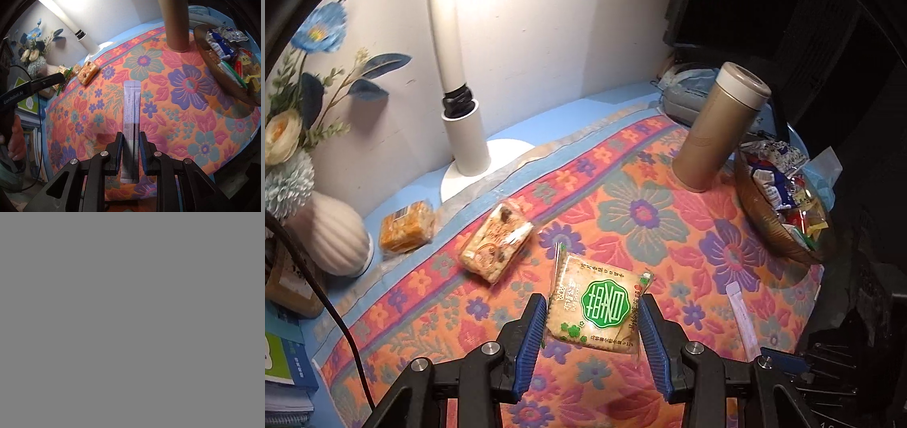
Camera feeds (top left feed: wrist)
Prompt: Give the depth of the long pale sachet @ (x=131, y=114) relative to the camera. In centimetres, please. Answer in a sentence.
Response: The distance from the camera to the long pale sachet @ (x=131, y=114) is 12.2 centimetres.

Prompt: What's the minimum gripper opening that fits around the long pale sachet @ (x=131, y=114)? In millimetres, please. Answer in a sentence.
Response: The long pale sachet @ (x=131, y=114) is roughly 20 millimetres across.

